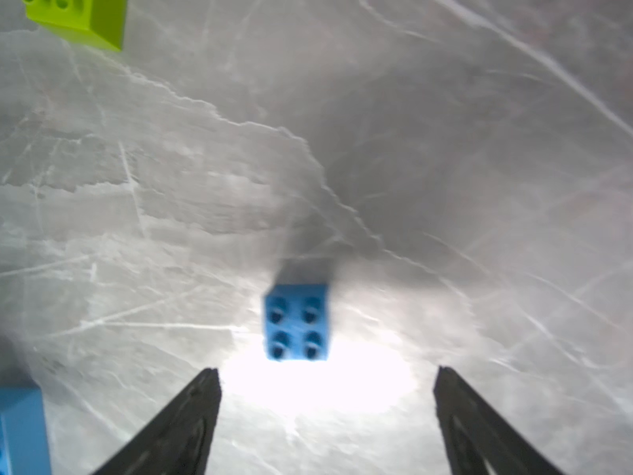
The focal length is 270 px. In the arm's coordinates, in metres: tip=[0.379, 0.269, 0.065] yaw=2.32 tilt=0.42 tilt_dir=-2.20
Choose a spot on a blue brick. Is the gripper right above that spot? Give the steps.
Blue brick: at (296, 315)
Where the gripper would land: (327, 340)
Error right in the picture ≈ -0.015 m
Error up in the picture ≈ 0.011 m
Picture right, in the arm's axes = (cos(yaw), sin(yaw)) = (cos(2.32), sin(2.32)) = (-0.681, 0.732)
Picture up, in the arm's axes = (-sin(yaw), cos(yaw)) = (-0.732, -0.681)
Move = error right × picture right + error up × picture up = -0.015 × (-0.681, 0.732) + 0.011 × (-0.732, -0.681) = (0.002, -0.018) m
Target = tip + move = (0.379, 0.269) + (0.002, -0.018) = (0.381, 0.251) m
Length of the move = √(0.002² + (-0.018)²) = 0.018 m
Lined up (within 0.02 m)? 0.018 < 0.02, so yes
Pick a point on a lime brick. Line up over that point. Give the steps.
Lime brick: at (88, 22)
Where the gripper would land: (327, 340)
Error right in the picture ≈ -0.113 m
Error up in the picture ≈ 0.137 m
Picture right, in the arm's axes = (cos(yaw), sin(yaw)) = (cos(2.32), sin(2.32)) = (-0.681, 0.732)
Picture up, in the arm's axes = (-sin(yaw), cos(yaw)) = (-0.732, -0.681)
Move = error right × picture right + error up × picture up = -0.113 × (-0.681, 0.732) + 0.137 × (-0.732, -0.681) = (-0.023, -0.176) m
Target = tip + move = (0.379, 0.269) + (-0.023, -0.176) = (0.356, 0.093) m
Length of the move = √((-0.023)² + (-0.176)²) = 0.177 m
Already lined up (within 0.02 m)? 0.177 ≥ 0.02, so no
